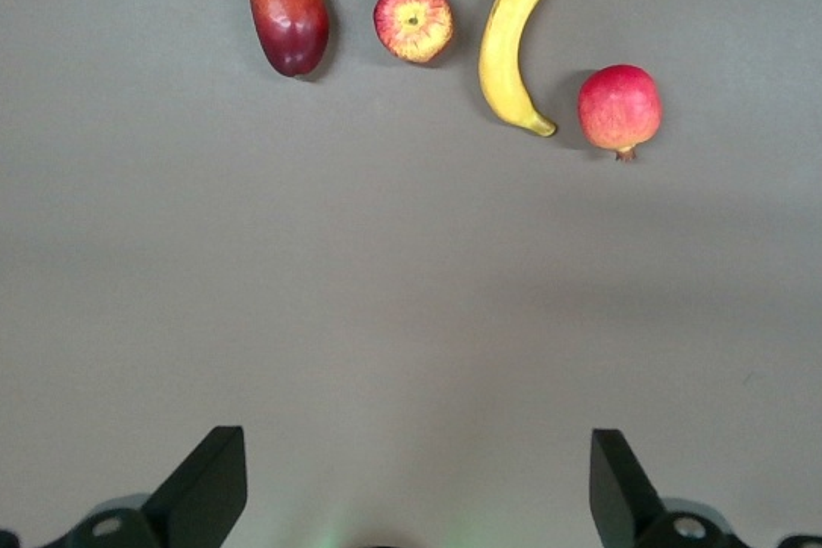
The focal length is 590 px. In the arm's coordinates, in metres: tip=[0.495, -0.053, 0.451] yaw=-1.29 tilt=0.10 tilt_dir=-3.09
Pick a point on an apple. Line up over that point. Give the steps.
Apple: pixel (414, 15)
Where the gripper would land: (454, 217)
Gap right in the image ≈ -0.031 m
Gap up in the image ≈ 0.189 m
Image right, in the arm's axes = (cos(yaw), sin(yaw)) = (cos(-1.29), sin(-1.29)) = (0.277, -0.961)
Image up, in the arm's axes = (-sin(yaw), cos(yaw)) = (0.961, 0.277)
Move = gap right × image right + gap up × image up = -0.031 × (0.277, -0.961) + 0.189 × (0.961, 0.277) = (0.173, 0.082) m
Target = tip + move = (0.495, -0.053) + (0.173, 0.082) = (0.668, 0.029) m
Distance to move = √(0.173² + 0.082²) = 0.191 m
Lined up already (within 0.02 m)? 0.191 ≥ 0.02, so no
